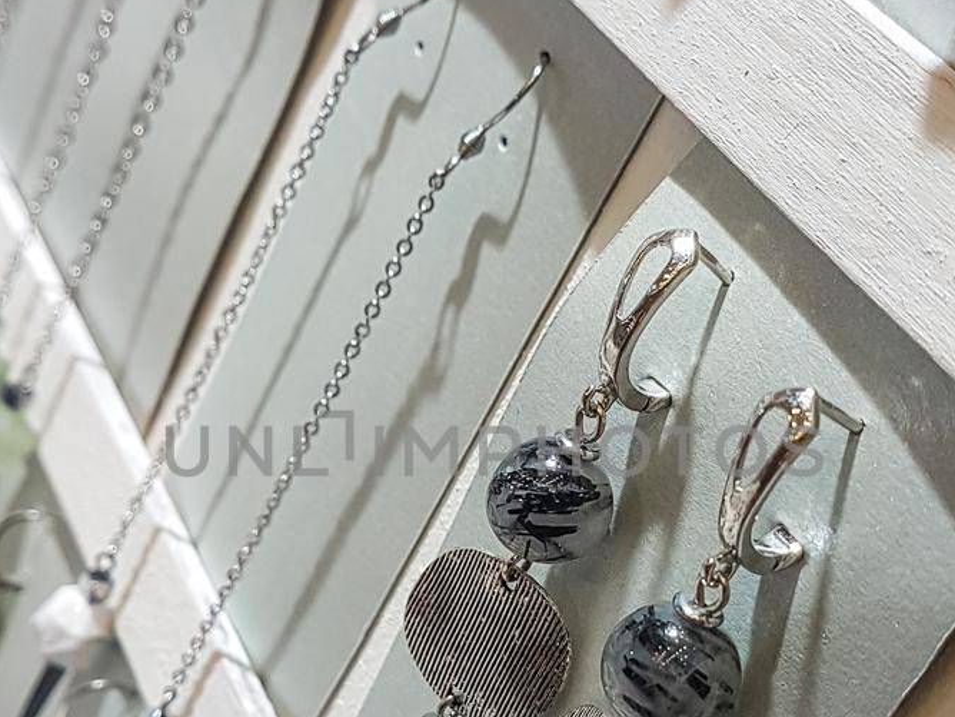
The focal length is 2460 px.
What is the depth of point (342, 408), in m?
0.247
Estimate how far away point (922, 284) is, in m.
0.172
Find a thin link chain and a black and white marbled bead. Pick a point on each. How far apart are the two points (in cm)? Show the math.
Thin link chain: pixel (92, 66), depth ≈ 31.1 cm
Black and white marbled bead: pixel (671, 671), depth ≈ 18.3 cm
Gap in the image plane ≈ 9.1 cm
Depth gap = 31.1 - 18.3 = 12.8 cm
Total distance = √(gap in the image plane² + depth gap²) = √(9.1² + 12.8²) = 15.7 cm
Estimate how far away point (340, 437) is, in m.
0.247
